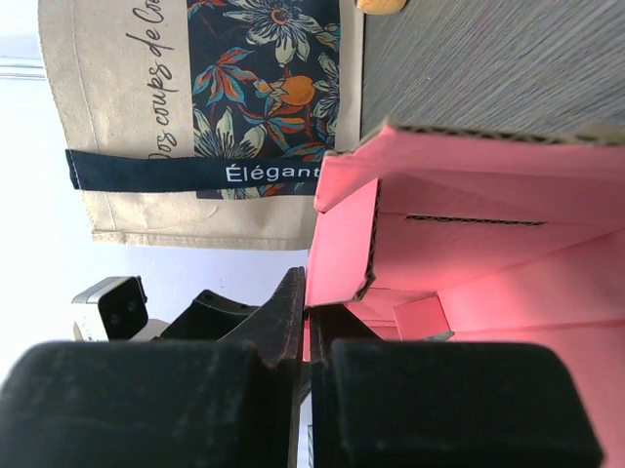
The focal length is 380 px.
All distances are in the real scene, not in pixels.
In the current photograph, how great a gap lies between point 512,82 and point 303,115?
221 mm

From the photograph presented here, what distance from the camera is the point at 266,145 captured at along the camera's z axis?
349 mm

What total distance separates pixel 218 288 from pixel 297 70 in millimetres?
520

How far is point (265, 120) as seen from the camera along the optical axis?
337 millimetres

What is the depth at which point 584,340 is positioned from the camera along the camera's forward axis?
0.119m

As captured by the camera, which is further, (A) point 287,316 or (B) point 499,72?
(B) point 499,72

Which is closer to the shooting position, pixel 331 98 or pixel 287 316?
pixel 287 316

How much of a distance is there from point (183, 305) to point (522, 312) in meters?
0.694

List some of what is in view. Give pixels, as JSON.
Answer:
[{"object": "paper box", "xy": [469, 263]}]

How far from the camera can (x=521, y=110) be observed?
5.91 inches

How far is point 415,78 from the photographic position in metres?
0.244

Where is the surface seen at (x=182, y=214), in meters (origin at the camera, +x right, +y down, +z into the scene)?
(-0.126, -0.019, 0.365)

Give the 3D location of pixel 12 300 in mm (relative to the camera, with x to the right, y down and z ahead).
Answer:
(-567, 126, 710)

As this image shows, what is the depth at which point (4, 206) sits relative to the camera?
72.0 centimetres

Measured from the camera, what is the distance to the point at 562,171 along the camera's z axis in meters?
0.071

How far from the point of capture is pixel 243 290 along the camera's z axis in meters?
0.760

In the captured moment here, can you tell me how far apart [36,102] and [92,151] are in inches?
22.81

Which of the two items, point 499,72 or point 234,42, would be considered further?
point 234,42
